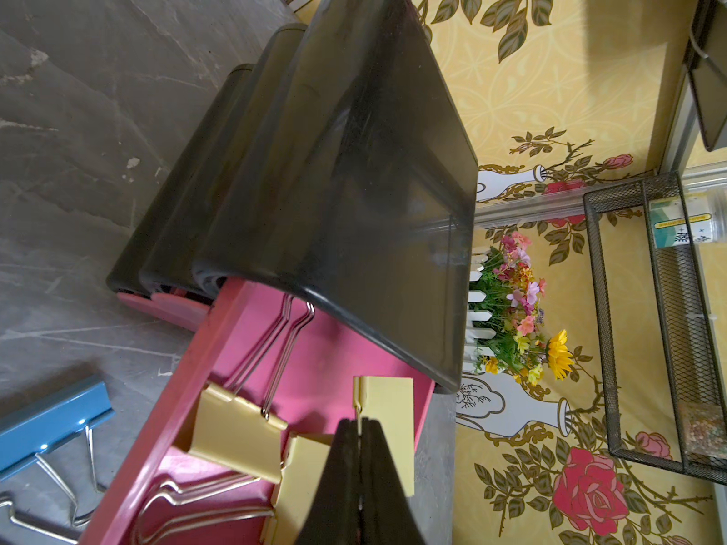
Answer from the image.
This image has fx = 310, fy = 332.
Prompt: Is it the spot at <547, 296> or the spot at <175, 283> that's farther from the camera?
Response: It's the spot at <547, 296>.

Prompt: The spot at <497, 199> and the spot at <161, 436>: which is further from the camera?
Response: The more distant is the spot at <497, 199>.

Prompt: What is the distance between the camera and the spot at <541, 448>? (in cm)
Response: It's 63.4 cm away.

Prompt: Can you tell how far the spot at <124, 41> is from the camera? (in cm)
Response: 21.5 cm or so.

Prompt: From this vantage point, how far off is the spot at <265, 283>? (in cm)
Response: 10.4 cm, roughly.

Prompt: Could you tell me how far apart the spot at <175, 283> and the spot at <265, 283> really are? (in cm)
Response: roughly 6.2 cm

Prompt: How long would a straight line from the spot at <161, 436> to the spot at <124, 41> be? (in cm)
Response: Estimated: 26.6 cm.

